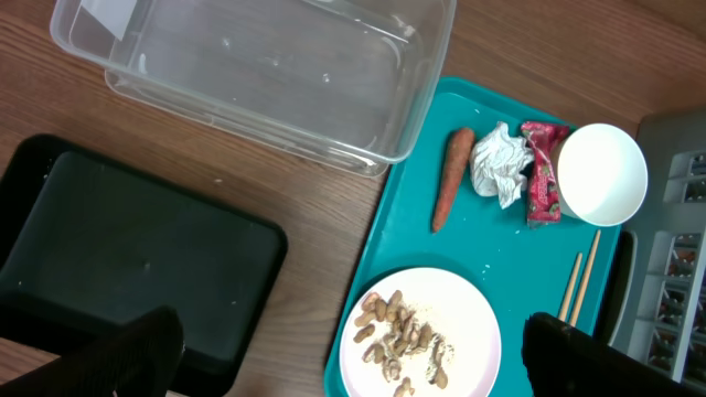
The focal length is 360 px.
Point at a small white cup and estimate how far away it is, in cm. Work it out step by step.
Position in the image: (599, 164)
Edges: (591, 125), (610, 225)
Size in pixels = sqrt((610 - 591)**2 + (225 - 125)**2) = 102 px
Actual size ~ 11.8 cm
Distance = focal length * actual size / size in pixels = 360 * 11.8 / 102 = 41.6 cm
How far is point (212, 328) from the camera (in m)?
0.38
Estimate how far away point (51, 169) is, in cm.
36.6
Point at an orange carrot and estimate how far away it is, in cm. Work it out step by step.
Position in the image: (461, 141)
Edges: (438, 231), (465, 128)
Size in pixels = sqrt((465 - 438)**2 + (231 - 128)**2) = 106 px
Actual size ~ 12.2 cm
Distance = focal length * actual size / size in pixels = 360 * 12.2 / 106 = 41.4 cm
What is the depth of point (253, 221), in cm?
39.6
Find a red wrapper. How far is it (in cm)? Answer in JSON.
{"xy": [545, 133], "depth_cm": 42.7}
